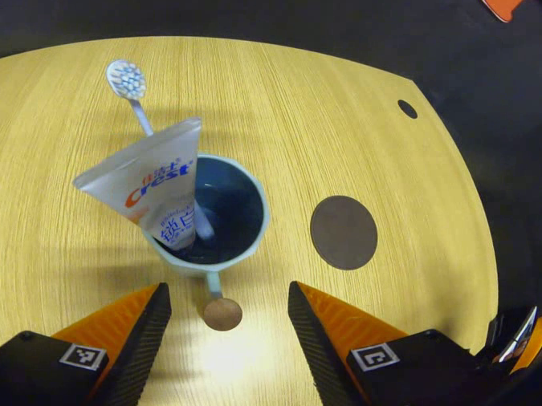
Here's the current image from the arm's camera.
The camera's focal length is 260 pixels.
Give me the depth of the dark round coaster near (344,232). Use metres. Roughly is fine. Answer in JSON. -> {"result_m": 0.29}
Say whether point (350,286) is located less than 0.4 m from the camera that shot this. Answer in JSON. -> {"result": true}
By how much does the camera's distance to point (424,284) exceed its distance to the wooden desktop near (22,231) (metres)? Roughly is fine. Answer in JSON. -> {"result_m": 0.13}
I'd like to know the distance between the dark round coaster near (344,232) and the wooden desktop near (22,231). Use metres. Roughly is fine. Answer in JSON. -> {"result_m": 0.36}
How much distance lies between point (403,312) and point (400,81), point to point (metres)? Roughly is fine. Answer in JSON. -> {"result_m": 0.60}
